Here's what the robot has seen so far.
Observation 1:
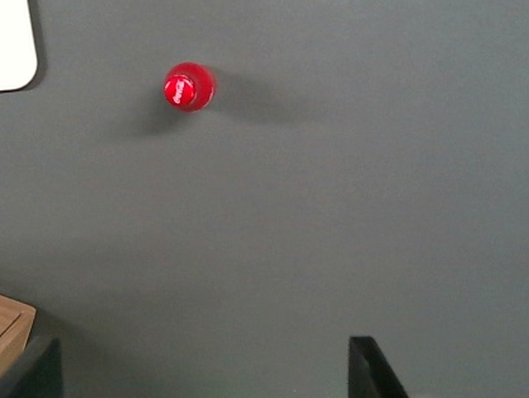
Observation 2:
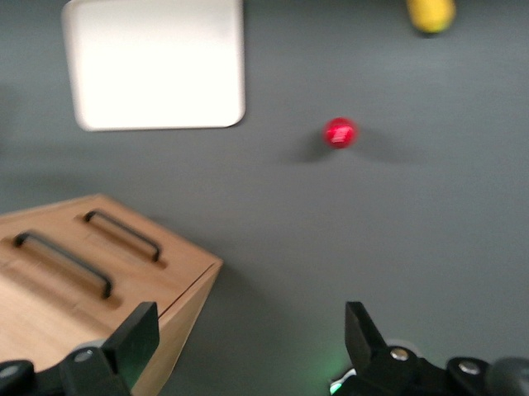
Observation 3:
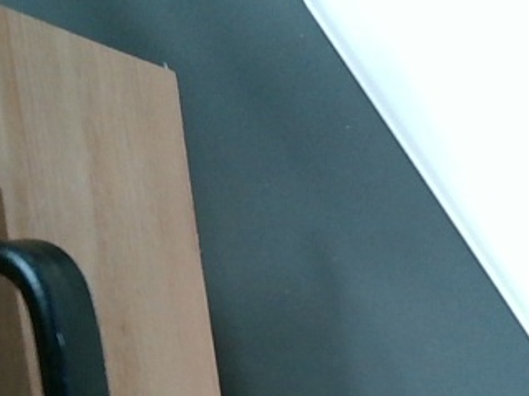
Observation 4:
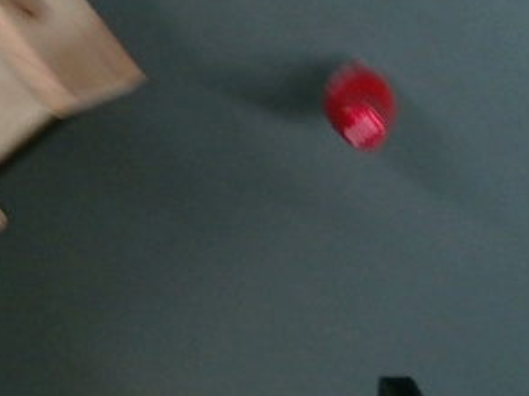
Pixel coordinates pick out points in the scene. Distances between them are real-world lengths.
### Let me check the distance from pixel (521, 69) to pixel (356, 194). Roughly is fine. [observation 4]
18 cm.

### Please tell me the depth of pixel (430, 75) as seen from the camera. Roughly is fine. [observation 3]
35 cm.

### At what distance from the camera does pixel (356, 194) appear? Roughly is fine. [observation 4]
66 cm.

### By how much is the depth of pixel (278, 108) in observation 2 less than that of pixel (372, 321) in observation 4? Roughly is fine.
9 cm.

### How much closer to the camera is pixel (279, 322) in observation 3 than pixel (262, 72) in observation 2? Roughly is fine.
20 cm.

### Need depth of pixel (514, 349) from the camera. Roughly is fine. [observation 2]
63 cm.

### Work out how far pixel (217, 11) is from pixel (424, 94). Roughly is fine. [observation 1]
26 cm.

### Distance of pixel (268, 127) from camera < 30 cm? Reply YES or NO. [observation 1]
NO.

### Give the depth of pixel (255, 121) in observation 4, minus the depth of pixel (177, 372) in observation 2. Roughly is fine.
-10 cm.

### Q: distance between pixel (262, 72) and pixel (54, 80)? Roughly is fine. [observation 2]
44 cm.

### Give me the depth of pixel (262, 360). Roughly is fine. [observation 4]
71 cm.

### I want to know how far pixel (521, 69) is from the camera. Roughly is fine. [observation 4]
62 cm.

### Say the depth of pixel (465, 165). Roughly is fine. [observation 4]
65 cm.

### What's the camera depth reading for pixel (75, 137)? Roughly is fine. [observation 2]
68 cm.

